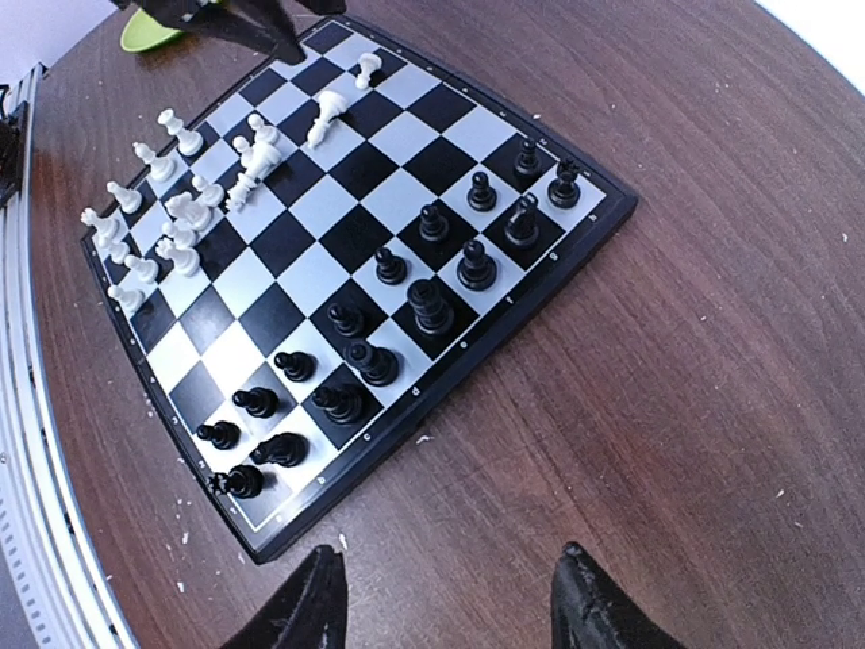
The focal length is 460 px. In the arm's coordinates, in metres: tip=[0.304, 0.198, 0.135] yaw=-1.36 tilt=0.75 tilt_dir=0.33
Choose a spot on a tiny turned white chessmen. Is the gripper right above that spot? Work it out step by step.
Tiny turned white chessmen: pixel (127, 199)
Spot straight below the gripper: (476, 515)
Gap right in the picture ≈ -0.235 m
Gap up in the picture ≈ 0.195 m
Picture right, in the arm's axes = (cos(yaw), sin(yaw)) = (cos(-1.36), sin(-1.36)) = (0.209, -0.978)
Picture up, in the arm's axes = (-sin(yaw), cos(yaw)) = (0.978, 0.209)
Move = gap right · picture right + gap up · picture up = -0.235 · (0.209, -0.978) + 0.195 · (0.978, 0.209) = (0.142, 0.271) m
Goal = tip + move = (0.304, 0.198) + (0.142, 0.271) = (0.446, 0.469) m
Distance to move = √(0.142² + 0.271²) = 0.306 m
Lined up (within 0.02 m)? 0.306 ≥ 0.02, so no
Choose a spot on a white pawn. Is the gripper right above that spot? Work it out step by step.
White pawn: pixel (160, 165)
Spot straight below the gripper: (476, 515)
Gap right in the picture ≈ -0.212 m
Gap up in the picture ≈ 0.219 m
Picture right, in the arm's axes = (cos(yaw), sin(yaw)) = (cos(-1.36), sin(-1.36)) = (0.209, -0.978)
Picture up, in the arm's axes = (-sin(yaw), cos(yaw)) = (0.978, 0.209)
Move = gap right · picture right + gap up · picture up = -0.212 · (0.209, -0.978) + 0.219 · (0.978, 0.209) = (0.170, 0.253) m
Goal = tip + move = (0.304, 0.198) + (0.170, 0.253) = (0.474, 0.451) m
Distance to move = √(0.170² + 0.253²) = 0.305 m
Lined up (within 0.02 m)? 0.305 ≥ 0.02, so no
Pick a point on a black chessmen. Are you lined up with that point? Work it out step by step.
Black chessmen: pixel (476, 269)
Spot straight below the gripper: (476, 515)
Gap right in the picture ≈ 0.006 m
Gap up in the picture ≈ 0.112 m
Picture right, in the arm's axes = (cos(yaw), sin(yaw)) = (cos(-1.36), sin(-1.36)) = (0.209, -0.978)
Picture up, in the arm's axes = (-sin(yaw), cos(yaw)) = (0.978, 0.209)
Move = gap right · picture right + gap up · picture up = 0.006 · (0.209, -0.978) + 0.112 · (0.978, 0.209) = (0.111, 0.018) m
Goal = tip + move = (0.304, 0.198) + (0.111, 0.018) = (0.415, 0.216) m
Distance to move = √(0.111² + 0.018²) = 0.112 m
Lined up (within 0.02 m)? 0.112 ≥ 0.02, so no
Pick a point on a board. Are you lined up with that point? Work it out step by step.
Board: pixel (287, 256)
Spot straight below the gripper: (476, 515)
Gap right in the picture ≈ -0.099 m
Gap up in the picture ≈ 0.137 m
Picture right, in the arm's axes = (cos(yaw), sin(yaw)) = (cos(-1.36), sin(-1.36)) = (0.209, -0.978)
Picture up, in the arm's axes = (-sin(yaw), cos(yaw)) = (0.978, 0.209)
Move = gap right · picture right + gap up · picture up = -0.099 · (0.209, -0.978) + 0.137 · (0.978, 0.209) = (0.113, 0.125) m
Goal = tip + move = (0.304, 0.198) + (0.113, 0.125) = (0.417, 0.323) m
Distance to move = √(0.113² + 0.125²) = 0.169 m
Lined up (within 0.02 m)? 0.169 ≥ 0.02, so no
